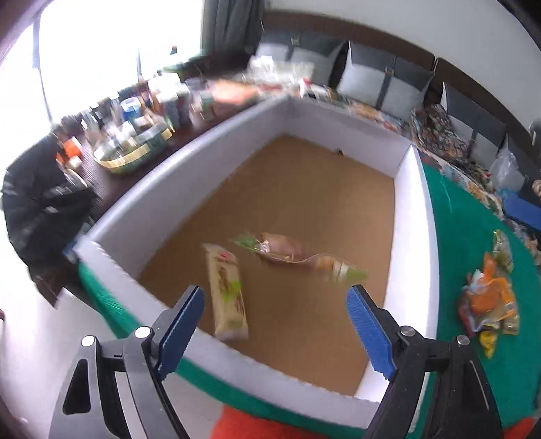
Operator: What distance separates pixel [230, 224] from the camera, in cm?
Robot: 29.1 centimetres
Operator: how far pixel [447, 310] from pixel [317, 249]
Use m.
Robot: 0.247 metres
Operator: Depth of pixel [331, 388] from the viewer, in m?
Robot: 0.165 metres
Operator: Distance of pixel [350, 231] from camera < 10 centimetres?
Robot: no
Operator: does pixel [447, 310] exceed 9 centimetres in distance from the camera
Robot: yes
